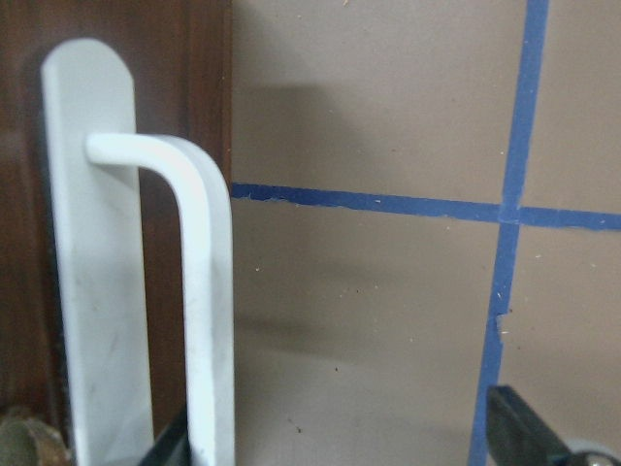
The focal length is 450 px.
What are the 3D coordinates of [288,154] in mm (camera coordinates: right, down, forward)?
(-16, -44, 264)

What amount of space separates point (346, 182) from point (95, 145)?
0.158 metres

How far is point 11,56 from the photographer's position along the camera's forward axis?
0.107 meters

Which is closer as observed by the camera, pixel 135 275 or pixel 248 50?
pixel 135 275

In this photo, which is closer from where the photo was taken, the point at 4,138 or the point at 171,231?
the point at 4,138

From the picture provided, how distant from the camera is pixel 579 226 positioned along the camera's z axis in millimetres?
226

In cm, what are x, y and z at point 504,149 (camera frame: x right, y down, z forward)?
(9.6, -4.1, 23.0)

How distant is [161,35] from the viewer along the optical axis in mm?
170

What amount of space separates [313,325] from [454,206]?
0.110 meters

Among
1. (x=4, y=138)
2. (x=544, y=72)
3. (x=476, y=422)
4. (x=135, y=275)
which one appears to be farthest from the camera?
(x=476, y=422)

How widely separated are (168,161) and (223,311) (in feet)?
0.126

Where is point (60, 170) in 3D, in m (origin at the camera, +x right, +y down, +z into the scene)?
(-0.065, -0.015, 0.115)

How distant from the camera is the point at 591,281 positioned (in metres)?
0.229

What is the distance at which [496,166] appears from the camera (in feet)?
0.763

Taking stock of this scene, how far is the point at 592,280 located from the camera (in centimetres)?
22.8

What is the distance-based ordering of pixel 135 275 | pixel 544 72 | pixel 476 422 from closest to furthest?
pixel 135 275, pixel 544 72, pixel 476 422

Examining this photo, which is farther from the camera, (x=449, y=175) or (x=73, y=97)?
(x=449, y=175)

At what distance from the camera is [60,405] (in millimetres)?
124

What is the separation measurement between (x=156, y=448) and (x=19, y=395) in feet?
0.137

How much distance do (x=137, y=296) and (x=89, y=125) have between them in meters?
0.054

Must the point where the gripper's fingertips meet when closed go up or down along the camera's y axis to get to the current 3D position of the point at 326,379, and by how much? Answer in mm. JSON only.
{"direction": "down", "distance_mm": 33}

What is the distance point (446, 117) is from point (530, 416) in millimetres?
159

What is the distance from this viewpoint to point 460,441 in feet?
0.860

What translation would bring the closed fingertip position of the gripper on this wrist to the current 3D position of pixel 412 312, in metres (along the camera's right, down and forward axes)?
(0.045, -0.013, 0.098)

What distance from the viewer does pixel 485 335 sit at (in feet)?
0.814

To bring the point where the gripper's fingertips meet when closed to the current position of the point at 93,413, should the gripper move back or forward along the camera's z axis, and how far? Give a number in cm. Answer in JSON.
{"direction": "back", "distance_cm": 3.2}

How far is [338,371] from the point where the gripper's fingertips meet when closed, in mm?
120
